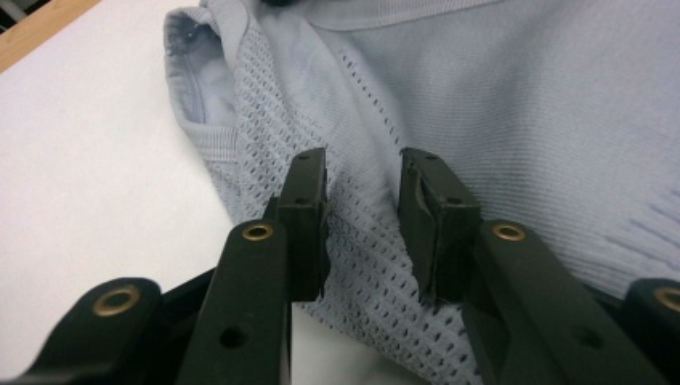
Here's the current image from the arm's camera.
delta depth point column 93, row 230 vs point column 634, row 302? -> ~8.4 centimeters
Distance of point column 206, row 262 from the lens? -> ~12.2 centimeters
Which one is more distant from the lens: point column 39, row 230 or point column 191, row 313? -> Point column 39, row 230
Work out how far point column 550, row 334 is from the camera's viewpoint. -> ~4.4 centimeters
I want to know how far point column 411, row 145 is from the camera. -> ~11.0 centimeters
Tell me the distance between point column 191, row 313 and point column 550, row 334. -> ~5.5 centimeters
